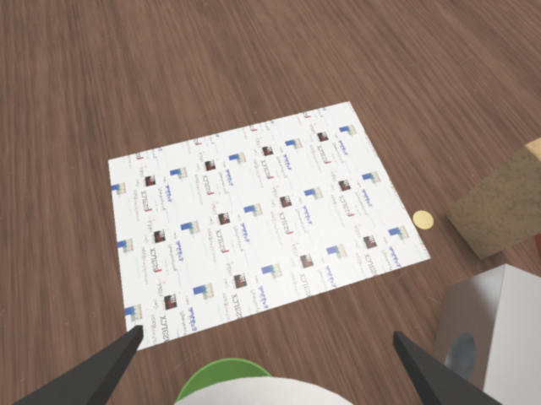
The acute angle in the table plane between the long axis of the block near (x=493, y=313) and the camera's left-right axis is 65°.
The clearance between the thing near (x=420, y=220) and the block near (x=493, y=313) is 5.8 centimetres.
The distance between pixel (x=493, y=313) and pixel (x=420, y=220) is 12.8 centimetres.
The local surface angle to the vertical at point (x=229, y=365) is 33°.
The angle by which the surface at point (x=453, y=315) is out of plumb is 0°.
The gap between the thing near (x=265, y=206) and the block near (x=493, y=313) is 3.0 centimetres.
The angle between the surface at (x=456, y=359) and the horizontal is 10°.
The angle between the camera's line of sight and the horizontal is 65°.
